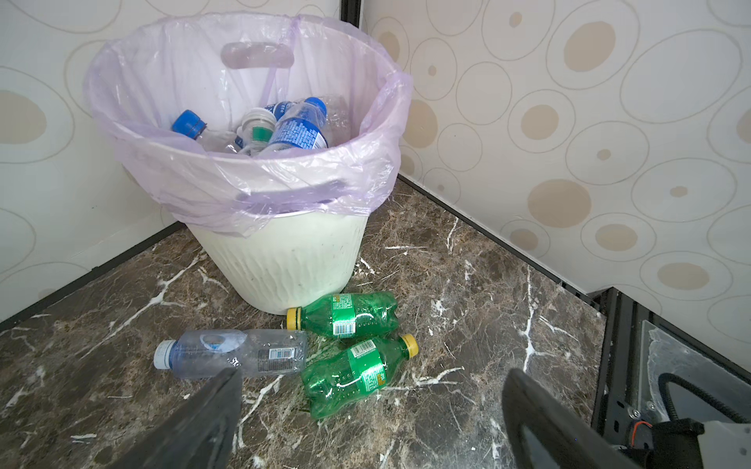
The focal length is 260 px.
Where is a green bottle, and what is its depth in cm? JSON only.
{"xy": [340, 380], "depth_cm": 32.5}
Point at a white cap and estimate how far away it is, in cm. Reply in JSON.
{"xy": [162, 350], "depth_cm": 32.7}
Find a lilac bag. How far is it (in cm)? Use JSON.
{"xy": [217, 65], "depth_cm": 32.5}
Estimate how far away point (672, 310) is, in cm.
49.4
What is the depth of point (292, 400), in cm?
35.3
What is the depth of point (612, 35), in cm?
35.9
